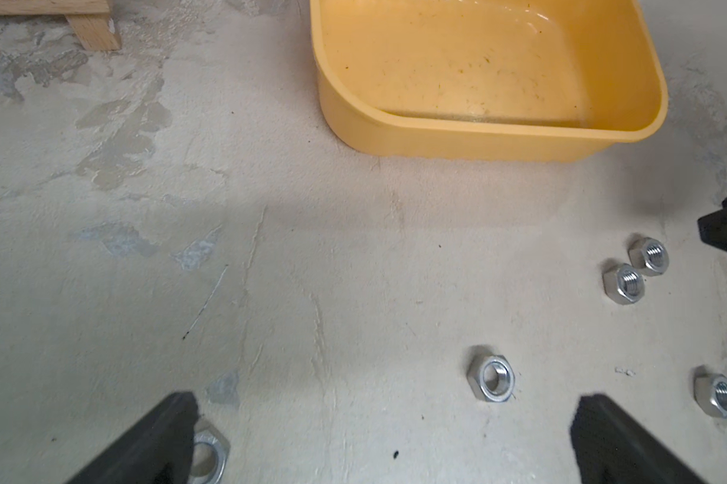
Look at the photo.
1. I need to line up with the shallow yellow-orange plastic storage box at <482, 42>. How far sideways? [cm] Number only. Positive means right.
+7.1
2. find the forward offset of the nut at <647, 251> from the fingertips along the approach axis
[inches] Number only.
7.1
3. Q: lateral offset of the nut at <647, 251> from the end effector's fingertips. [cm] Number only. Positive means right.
+18.8
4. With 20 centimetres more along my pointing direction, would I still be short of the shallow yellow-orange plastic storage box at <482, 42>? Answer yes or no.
yes
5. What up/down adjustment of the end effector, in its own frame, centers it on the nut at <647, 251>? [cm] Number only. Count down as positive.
+8.3
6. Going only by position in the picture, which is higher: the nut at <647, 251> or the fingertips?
the nut at <647, 251>
